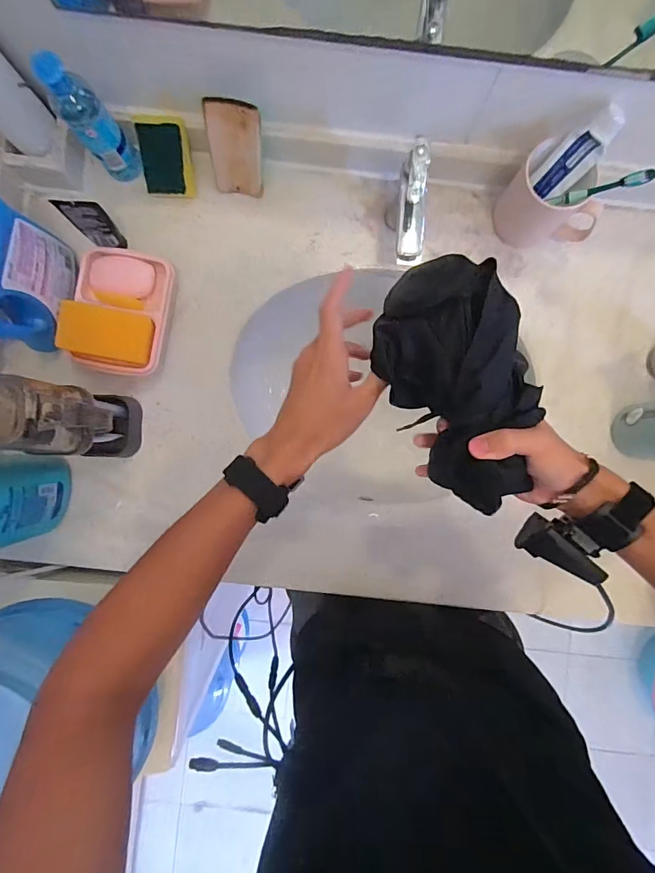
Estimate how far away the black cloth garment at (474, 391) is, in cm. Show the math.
Opposite edges: (412, 267), (525, 493)
Physical span ≈ 20.3 cm
Span in pixels = sqrt((525 - 412)^2 + (493 - 267)^2) = 253 px
Focal length ≈ 430 px
Distance = focal length * physical span / span in pixels = 430 * 20.3 / 253 = 34.5 cm
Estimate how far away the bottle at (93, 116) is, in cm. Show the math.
Opposite edges: (34, 54), (138, 177)
Physical span ≈ 18.8 cm
Span in pixels = sqrt((138 - 34)^2 + (177 - 54)^2) = 161 px
Distance = focal length * physical span / span in pixels = 430 * 18.8 / 161 = 50.2 cm
